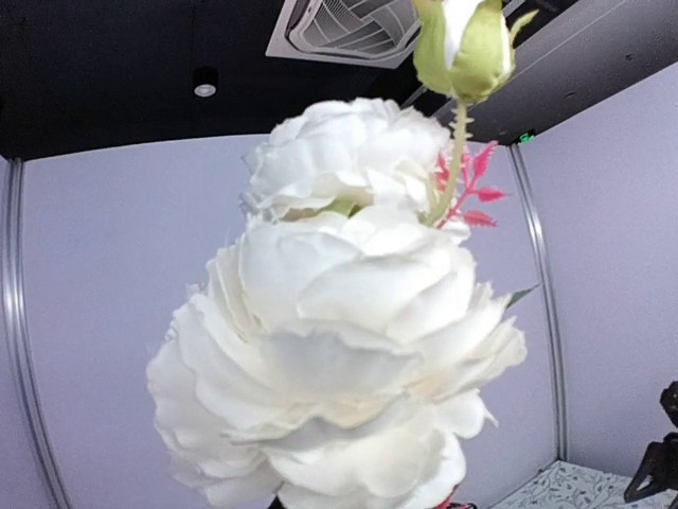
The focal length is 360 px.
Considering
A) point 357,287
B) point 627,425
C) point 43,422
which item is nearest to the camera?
point 357,287

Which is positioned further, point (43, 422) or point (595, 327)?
point (595, 327)

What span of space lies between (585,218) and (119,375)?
1061 millimetres

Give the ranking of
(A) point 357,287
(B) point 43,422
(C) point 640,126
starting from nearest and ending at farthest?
1. (A) point 357,287
2. (B) point 43,422
3. (C) point 640,126

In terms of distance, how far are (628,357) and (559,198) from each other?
0.45m

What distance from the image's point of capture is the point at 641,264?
61.9 cm

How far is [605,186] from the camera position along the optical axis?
69.0cm

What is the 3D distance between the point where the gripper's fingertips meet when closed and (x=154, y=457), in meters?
0.59

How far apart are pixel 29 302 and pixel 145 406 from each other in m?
0.28

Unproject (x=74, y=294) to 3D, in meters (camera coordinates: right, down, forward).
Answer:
(-0.446, 0.076, 0.504)

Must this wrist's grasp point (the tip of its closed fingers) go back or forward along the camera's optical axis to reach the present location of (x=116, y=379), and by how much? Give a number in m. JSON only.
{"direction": "forward", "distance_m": 0.409}

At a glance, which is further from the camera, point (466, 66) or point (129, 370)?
point (129, 370)

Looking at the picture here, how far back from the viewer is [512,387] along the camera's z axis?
2.600ft

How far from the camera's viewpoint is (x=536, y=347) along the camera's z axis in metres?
0.85

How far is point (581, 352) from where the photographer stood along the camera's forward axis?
0.79 meters

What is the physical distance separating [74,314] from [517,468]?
1068 millimetres

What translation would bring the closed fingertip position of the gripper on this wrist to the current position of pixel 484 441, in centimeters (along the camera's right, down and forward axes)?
(35.6, 40.7, 63.9)

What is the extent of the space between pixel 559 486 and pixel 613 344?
0.39m

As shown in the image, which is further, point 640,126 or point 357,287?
point 640,126

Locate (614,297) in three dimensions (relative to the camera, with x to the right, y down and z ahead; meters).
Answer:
(0.677, 0.116, 0.692)

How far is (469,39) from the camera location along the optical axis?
73mm

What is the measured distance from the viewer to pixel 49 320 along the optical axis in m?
0.48

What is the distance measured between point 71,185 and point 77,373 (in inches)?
13.21

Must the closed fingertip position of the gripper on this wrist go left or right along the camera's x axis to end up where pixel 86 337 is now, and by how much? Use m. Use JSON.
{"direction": "left", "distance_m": 0.421}

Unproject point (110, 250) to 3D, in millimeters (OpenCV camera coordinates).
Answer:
(-390, 2, 544)

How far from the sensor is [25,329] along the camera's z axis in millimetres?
452

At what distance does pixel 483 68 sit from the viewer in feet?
0.25
